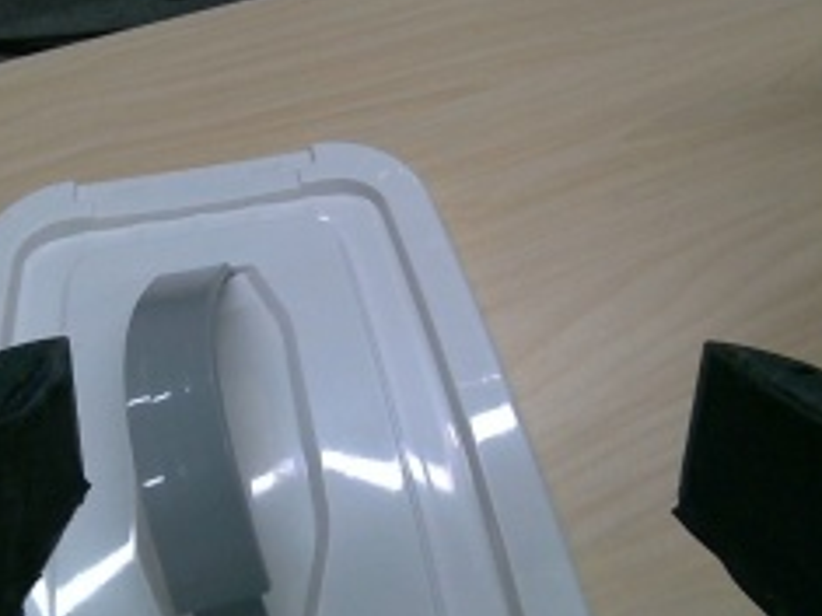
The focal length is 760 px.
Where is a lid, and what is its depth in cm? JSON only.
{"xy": [414, 502], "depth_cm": 21.1}
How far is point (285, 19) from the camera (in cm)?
37.5
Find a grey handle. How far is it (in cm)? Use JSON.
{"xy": [197, 449], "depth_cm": 18.4}
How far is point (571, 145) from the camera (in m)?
0.307
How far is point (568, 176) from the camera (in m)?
0.296
